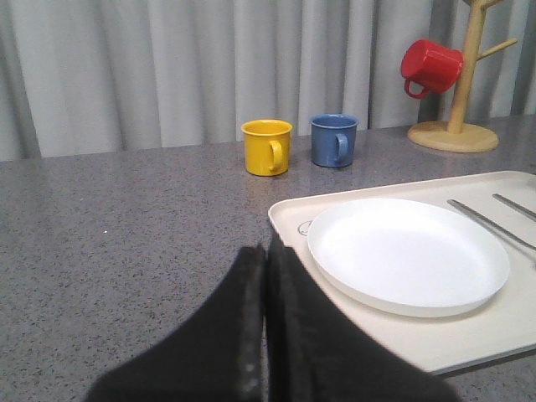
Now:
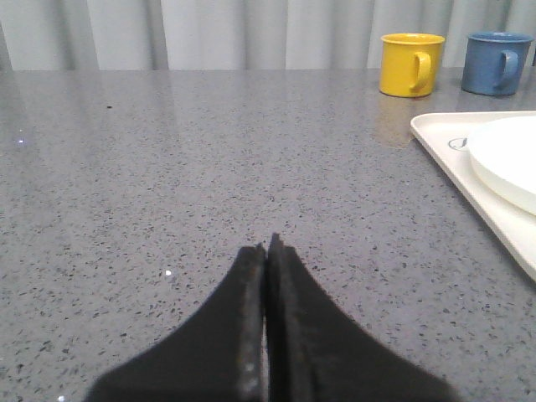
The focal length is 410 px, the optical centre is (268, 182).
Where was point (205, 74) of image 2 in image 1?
[81, 160]
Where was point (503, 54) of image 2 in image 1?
[337, 138]
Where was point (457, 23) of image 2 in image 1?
[305, 100]
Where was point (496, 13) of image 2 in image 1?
[334, 90]
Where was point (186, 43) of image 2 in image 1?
[57, 131]
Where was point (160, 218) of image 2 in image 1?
[48, 357]
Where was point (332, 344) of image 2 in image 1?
on the gripper
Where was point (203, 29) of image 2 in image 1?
[75, 118]
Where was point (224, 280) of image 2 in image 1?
on the gripper
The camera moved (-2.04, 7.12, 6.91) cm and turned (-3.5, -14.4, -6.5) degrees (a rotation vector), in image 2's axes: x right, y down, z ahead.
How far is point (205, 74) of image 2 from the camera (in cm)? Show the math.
In image 1: (81, 160)
Lens distortion: small
With the camera's turn undone = (81, 160) rotated by (3.5, 14.4, 6.5) degrees = (199, 123)
Shift in y = 123 - 74 = 49 px
Pixels from centre = 123 - 182 = -59 px
Depth = (focal length * move down - pixels from centre * move ahead) / shift = (410 * 7.12 - (-59) * 6.91) / 49 = (2919.2 - (-407.69)) / 49 = 3326.89 / 49 = 67.9 cm
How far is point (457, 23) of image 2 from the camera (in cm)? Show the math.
In image 1: (305, 100)
Lens distortion: small
With the camera's turn undone = (305, 100) rotated by (3.5, 14.4, 6.5) degrees = (426, 79)
Shift in y = 79 - 23 = 56 px
Pixels from centre = 79 - 182 = -103 px
Depth = (focal length * move down - pixels from centre * move ahead) / shift = (410 * 7.12 - (-103) * 6.91) / 56 = (2919.2 - (-711.73)) / 56 = 3630.93 / 56 = 64.8 cm
